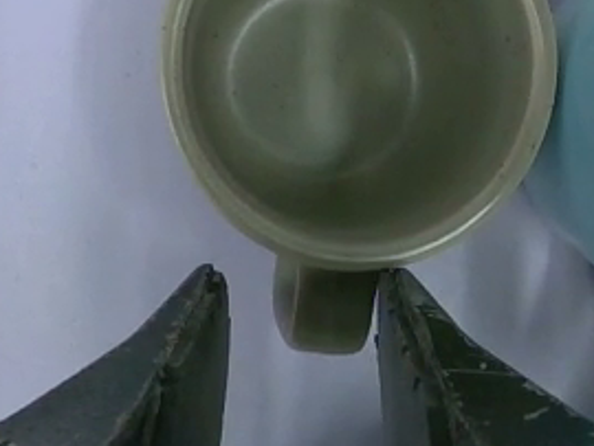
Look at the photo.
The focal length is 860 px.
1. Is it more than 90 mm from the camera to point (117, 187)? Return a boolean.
True
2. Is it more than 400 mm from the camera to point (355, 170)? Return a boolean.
False
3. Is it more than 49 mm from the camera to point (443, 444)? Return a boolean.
True
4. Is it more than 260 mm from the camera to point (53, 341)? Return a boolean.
False
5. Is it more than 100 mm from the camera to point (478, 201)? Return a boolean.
True
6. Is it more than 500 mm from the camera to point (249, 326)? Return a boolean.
False
